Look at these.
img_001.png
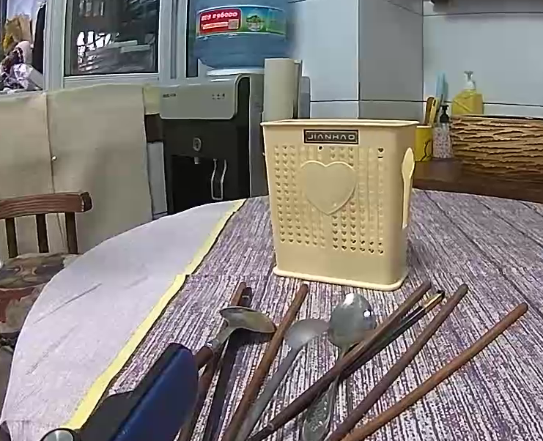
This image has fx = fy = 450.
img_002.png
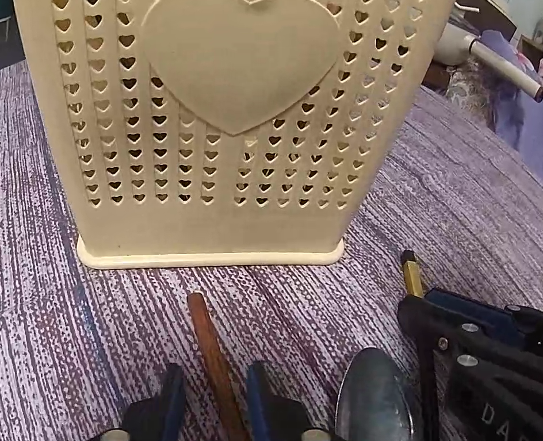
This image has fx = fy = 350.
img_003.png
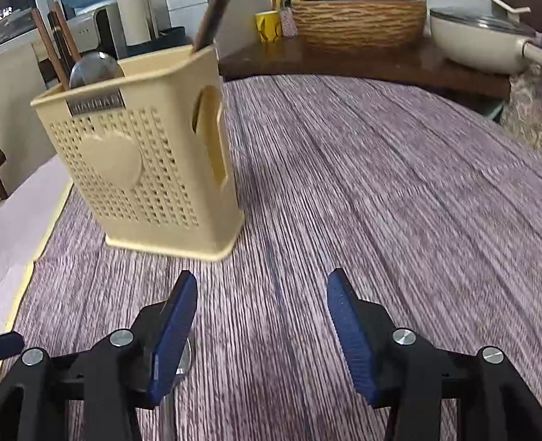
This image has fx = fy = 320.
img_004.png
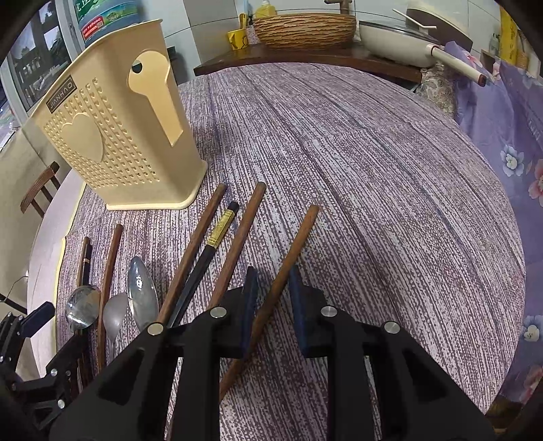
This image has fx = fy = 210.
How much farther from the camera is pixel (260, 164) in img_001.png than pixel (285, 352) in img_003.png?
935 mm
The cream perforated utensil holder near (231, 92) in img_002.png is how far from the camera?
104 mm
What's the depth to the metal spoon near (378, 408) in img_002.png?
105 mm
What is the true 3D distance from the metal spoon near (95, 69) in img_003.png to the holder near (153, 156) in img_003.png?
78 mm
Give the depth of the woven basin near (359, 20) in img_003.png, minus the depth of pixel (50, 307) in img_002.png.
474 mm
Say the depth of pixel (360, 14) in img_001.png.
1081 mm
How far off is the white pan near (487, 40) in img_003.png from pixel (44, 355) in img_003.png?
765 mm
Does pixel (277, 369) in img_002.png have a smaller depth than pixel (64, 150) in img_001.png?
Yes
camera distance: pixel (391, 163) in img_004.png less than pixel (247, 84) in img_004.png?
Yes
